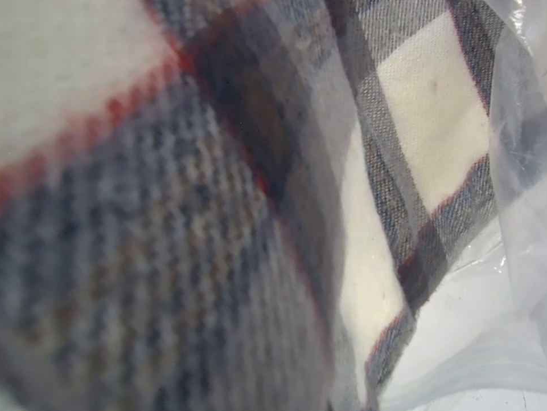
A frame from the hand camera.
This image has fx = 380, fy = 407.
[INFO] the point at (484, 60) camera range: 20 cm
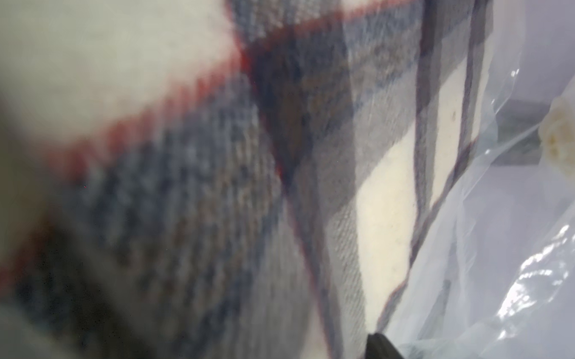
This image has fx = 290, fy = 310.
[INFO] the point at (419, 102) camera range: 13 cm
